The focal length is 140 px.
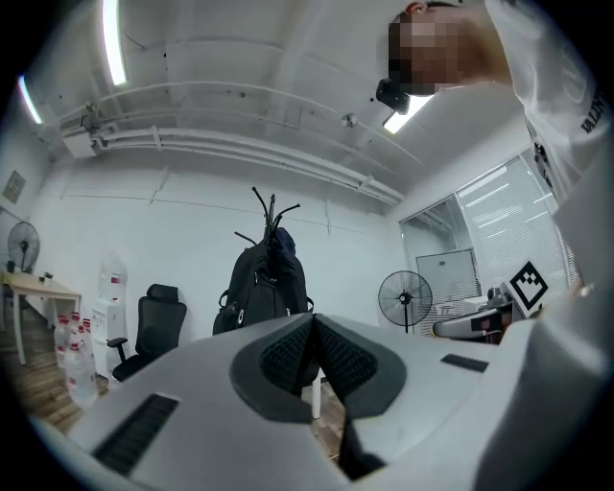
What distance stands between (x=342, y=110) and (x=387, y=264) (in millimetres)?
2526

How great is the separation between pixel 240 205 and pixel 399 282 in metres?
2.476

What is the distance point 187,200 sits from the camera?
144.7cm

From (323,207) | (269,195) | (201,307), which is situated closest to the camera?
(201,307)

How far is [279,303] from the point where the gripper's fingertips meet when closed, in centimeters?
41.3

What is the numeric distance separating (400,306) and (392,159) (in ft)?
8.883

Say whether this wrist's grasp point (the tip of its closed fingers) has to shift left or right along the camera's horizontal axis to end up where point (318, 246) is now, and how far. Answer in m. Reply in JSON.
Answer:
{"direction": "right", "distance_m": 0.127}

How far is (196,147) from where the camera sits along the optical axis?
130.0 centimetres

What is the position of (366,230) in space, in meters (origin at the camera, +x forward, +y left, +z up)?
(2.404, -0.985, 0.236)

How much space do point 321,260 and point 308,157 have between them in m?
1.321

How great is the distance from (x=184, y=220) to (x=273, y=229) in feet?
4.850

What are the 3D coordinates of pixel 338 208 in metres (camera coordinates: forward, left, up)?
(2.319, -0.478, 0.589)

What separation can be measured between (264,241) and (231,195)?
148.3 centimetres

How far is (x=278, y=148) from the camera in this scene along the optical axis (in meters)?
1.476

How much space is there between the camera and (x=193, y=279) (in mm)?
1257

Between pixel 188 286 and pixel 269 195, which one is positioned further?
pixel 269 195

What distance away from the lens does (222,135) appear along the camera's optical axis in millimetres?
1239

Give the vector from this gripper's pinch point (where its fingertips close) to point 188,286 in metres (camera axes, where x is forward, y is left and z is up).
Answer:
(1.107, 1.258, -0.384)

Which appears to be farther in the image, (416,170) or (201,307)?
(416,170)

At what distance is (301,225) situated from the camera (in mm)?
1966

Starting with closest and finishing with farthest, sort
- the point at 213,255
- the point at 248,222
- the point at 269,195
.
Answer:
the point at 213,255 → the point at 248,222 → the point at 269,195

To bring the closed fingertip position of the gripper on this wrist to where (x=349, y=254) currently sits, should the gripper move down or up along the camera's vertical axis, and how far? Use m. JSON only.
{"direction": "down", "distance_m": 0.102}

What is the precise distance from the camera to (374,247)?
2348 mm

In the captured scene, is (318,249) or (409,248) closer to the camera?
(318,249)

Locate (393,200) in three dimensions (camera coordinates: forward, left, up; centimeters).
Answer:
(237.1, -154.7, 79.4)

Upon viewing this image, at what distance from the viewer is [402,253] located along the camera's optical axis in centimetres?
231.1

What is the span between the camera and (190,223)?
1.398 metres
